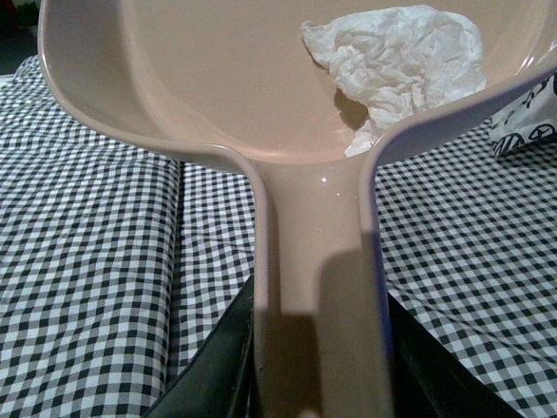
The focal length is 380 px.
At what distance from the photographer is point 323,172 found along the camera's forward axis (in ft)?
0.33

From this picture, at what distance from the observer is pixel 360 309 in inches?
3.24

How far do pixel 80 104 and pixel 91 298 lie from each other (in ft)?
1.22

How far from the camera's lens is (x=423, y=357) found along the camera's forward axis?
2.78 inches

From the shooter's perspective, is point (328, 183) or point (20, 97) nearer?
point (328, 183)

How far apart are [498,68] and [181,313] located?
0.47 m

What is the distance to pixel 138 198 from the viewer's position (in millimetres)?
595

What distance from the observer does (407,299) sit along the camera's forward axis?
0.49m

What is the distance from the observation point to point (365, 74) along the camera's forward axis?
5.84 inches

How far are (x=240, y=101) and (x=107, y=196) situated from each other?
0.49 m

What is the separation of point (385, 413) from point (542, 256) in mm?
588

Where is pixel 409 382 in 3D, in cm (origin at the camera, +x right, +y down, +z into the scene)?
(2.5, 3.3, 7.1)

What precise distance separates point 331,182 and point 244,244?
517mm

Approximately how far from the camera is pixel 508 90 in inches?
3.40

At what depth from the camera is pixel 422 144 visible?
0.10m

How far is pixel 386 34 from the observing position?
147 mm

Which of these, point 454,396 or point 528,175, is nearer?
point 454,396

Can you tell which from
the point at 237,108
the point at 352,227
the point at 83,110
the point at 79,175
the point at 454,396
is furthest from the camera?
the point at 79,175

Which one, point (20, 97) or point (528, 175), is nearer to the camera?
point (528, 175)

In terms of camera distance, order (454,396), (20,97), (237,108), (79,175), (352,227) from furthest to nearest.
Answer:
(20,97) > (79,175) > (237,108) > (352,227) > (454,396)

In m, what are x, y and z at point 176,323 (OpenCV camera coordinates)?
(-0.135, 0.152, 0.501)

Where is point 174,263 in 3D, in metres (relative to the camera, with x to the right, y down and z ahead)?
(-0.160, 0.084, 0.582)

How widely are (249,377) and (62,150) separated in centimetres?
76.8
